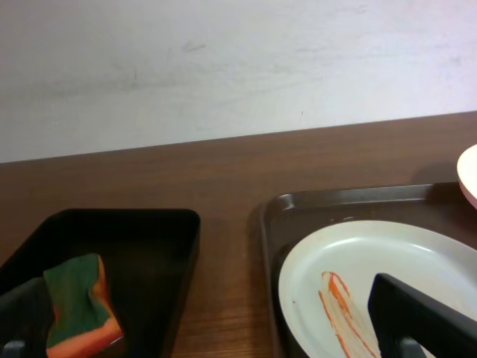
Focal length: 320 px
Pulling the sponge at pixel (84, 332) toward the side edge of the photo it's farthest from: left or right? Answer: right
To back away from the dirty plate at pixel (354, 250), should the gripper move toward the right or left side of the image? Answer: left
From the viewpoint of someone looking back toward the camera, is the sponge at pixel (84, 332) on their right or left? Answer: right
